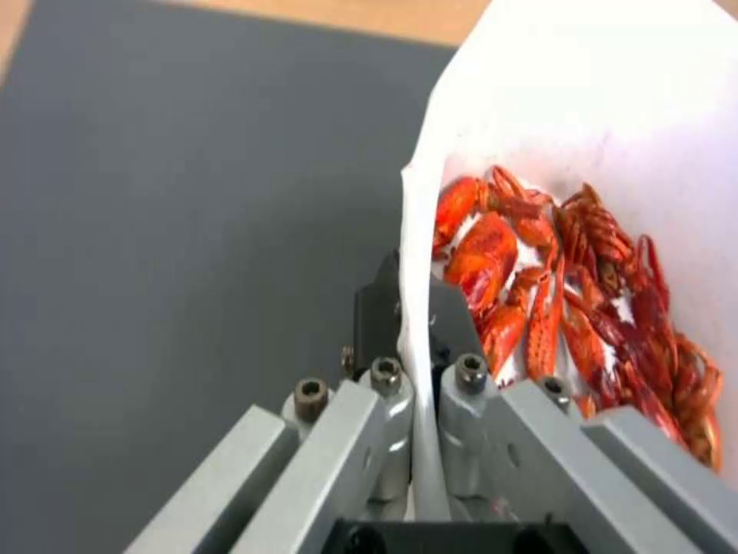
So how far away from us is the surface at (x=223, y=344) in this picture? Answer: 8.5 inches, roughly.
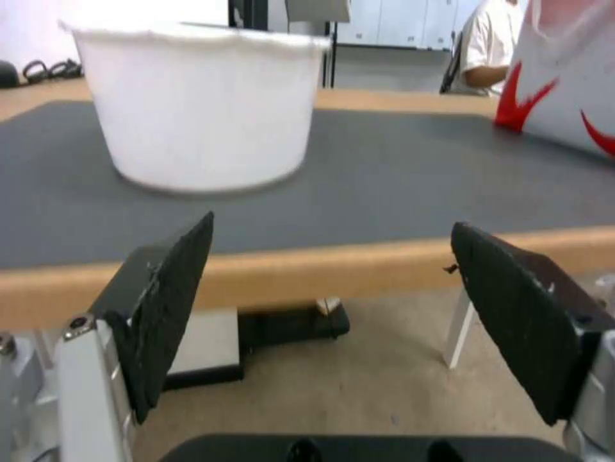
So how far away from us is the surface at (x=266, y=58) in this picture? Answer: 8.9 inches, roughly.
